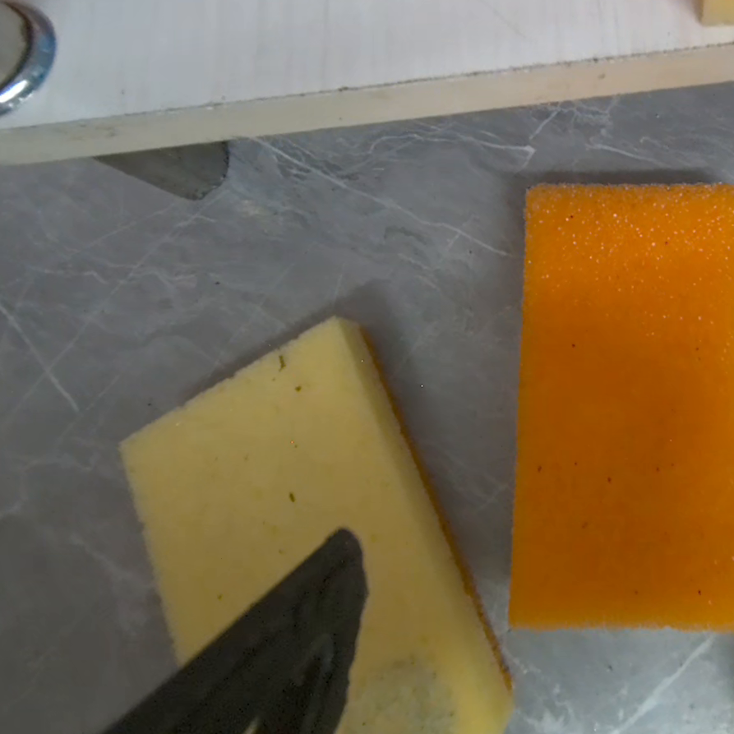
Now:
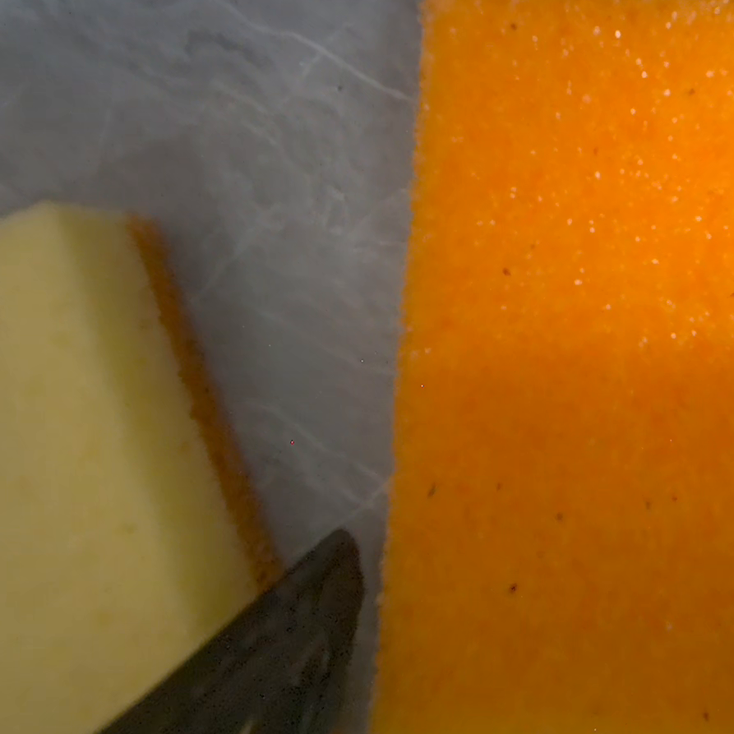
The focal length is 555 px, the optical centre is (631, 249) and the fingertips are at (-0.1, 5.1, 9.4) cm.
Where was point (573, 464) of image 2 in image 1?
[615, 449]
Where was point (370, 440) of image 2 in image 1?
[491, 459]
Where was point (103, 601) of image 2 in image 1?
[374, 528]
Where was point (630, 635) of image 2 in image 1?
[653, 546]
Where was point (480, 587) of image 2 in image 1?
[567, 523]
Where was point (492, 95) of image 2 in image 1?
[562, 252]
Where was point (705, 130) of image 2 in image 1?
[675, 262]
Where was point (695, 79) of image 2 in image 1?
[668, 236]
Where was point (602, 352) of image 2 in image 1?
[627, 385]
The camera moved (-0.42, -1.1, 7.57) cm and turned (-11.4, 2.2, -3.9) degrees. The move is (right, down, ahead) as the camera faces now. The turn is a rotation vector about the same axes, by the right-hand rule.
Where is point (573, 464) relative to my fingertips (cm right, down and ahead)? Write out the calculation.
Match in image 1: (615, 449)
Lens distortion: small
Corrected for the turn = (615, 449) rotated by (11.4, -2.2, 3.9) degrees = (586, 329)
Parallax in y = 329 − 464 = -135 px
Pixels from centre = 329 − 249 = 80 px
Depth = (focal length × move down − pixels from centre × move ahead) / parallax = (555 × (-1.1) − 80 × 7.57) / (-135) = (-610.5 − 605.6) / (-135) = -1216.1 / (-135) = 9.0 cm
Right of the camera ≈ -0.9 cm
Down from the camera ≈ 3.3 cm
Offset = (right, down, depth) − fingertips = (-0.9, 3.3, 9.0) − (-0.1, 5.1, 9.4) = (-0.8, -1.8, -0.4) cm
Would the fingertips close on that exact spot? maybe
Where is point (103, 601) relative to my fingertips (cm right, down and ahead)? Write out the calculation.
Match in image 1: (374, 528)
Lens distortion: small
Corrected for the turn = (374, 528) rotated by (11.4, -2.2, 3.9) degrees = (353, 387)
Parallax in x = 353 − 103 = 250 px
Pixels from centre = 353 − 631 = -278 px
Depth = (focal length × move right − pixels from centre × move ahead) / parallax = (555 × (-0.42) − (-278) × 7.57) / 250 = (-233.1 − (-2104.46)) / 250 = 1871.36 / 250 = 7.5 cm
Right of the camera ≈ -7.1 cm
Down from the camera ≈ 4.5 cm
Offset = (right, down, depth) − fingertips = (-7.1, 4.5, 7.5) − (-0.1, 5.1, 9.4) = (-7.0, -0.6, -1.9) cm
Would the fingertips close on that exact spot? no
